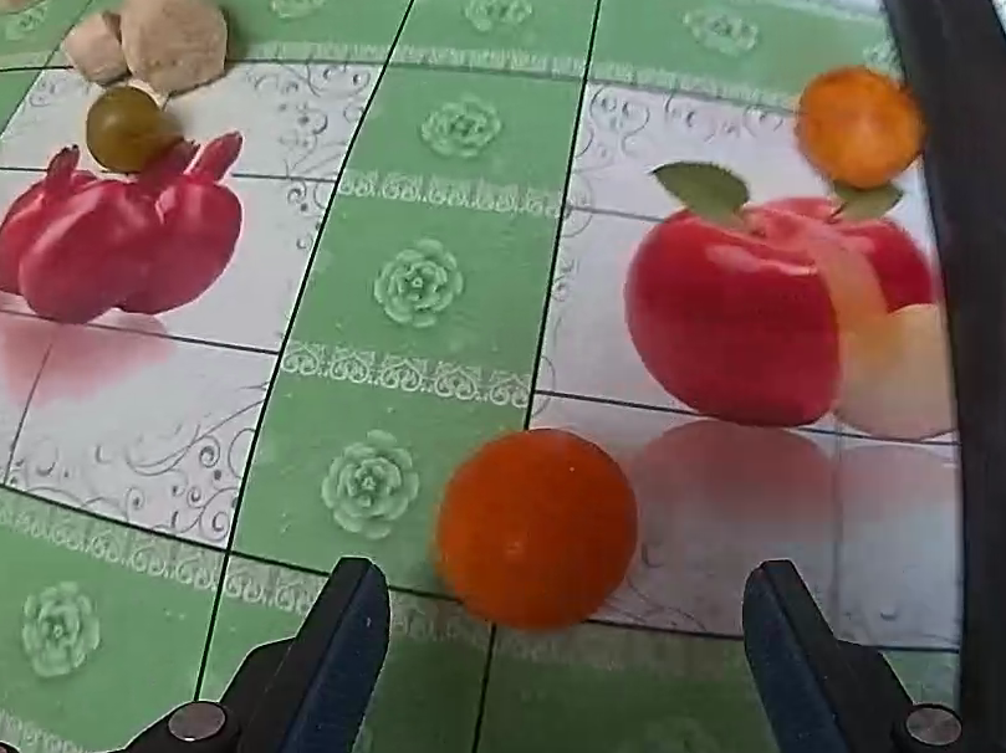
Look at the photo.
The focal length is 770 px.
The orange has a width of 36 mm.
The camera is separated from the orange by 123 mm.
